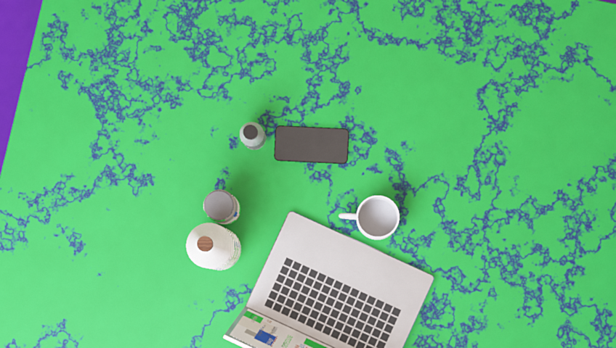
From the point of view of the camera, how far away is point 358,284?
310.7 centimetres

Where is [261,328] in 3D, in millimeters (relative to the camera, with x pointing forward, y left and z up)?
(3023, 95, -314)

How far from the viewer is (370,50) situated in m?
3.16

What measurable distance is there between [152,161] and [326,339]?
526mm

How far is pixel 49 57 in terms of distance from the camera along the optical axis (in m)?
3.18

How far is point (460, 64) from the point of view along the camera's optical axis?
315.0 centimetres

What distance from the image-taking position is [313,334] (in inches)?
122.12

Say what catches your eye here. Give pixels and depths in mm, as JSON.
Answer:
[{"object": "mug", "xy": [375, 217], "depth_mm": 3125}, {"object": "jar", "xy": [221, 206], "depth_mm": 2989}]

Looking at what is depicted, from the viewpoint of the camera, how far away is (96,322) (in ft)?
10.28

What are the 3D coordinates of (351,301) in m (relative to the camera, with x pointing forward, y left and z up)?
(3.104, -0.090, -0.265)

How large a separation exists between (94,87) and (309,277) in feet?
2.00

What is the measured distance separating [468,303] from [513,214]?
0.21m

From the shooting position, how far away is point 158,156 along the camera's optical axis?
315.6 cm

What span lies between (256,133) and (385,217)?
13.06 inches

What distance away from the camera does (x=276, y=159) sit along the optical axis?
123.58 inches
